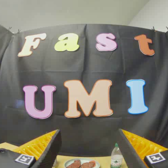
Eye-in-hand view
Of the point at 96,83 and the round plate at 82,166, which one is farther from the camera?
point at 96,83
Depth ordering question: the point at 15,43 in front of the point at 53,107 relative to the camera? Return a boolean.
false
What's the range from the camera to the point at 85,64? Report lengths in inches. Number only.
35.5
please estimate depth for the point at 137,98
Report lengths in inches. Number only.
32.1
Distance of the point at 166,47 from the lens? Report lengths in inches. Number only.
34.7
